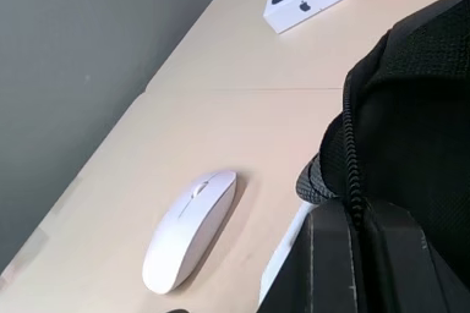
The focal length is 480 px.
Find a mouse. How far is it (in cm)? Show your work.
Position in the image: (189, 230)
Edge pixels: (150, 290), (223, 170)
Apparent span = sqrt((223 - 150)^2 + (290 - 170)^2) = 140 px
Physical span ≈ 10.9 cm
Depth = focal length * physical span / apparent span = 480 * 10.9 / 140 = 37.4 cm
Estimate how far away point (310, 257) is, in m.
0.071
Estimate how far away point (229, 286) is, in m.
0.333
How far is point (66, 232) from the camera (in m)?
0.577
